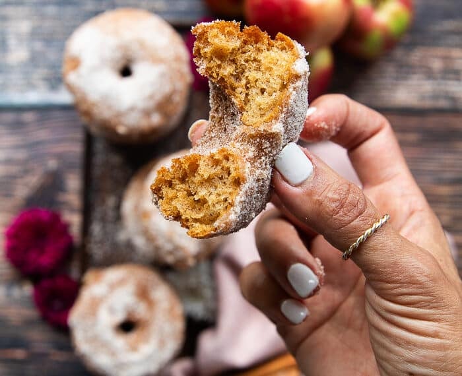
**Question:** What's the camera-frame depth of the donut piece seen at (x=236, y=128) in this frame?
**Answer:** approx. 10 inches

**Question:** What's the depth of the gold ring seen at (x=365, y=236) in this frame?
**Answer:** approx. 10 inches

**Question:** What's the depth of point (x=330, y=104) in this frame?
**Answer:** approx. 12 inches

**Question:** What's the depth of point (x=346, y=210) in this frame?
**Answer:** approx. 10 inches

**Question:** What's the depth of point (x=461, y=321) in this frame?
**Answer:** approx. 10 inches

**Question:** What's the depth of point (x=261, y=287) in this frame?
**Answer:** approx. 13 inches

